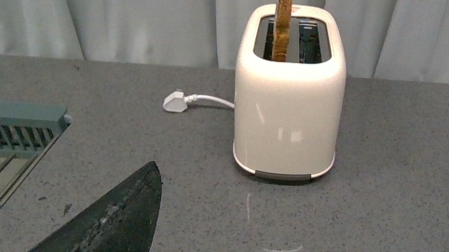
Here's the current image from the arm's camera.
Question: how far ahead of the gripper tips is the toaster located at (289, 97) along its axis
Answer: 27.7 cm.

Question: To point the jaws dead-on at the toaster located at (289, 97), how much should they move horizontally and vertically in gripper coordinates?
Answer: 0.1 cm to the right, 12.4 cm down.

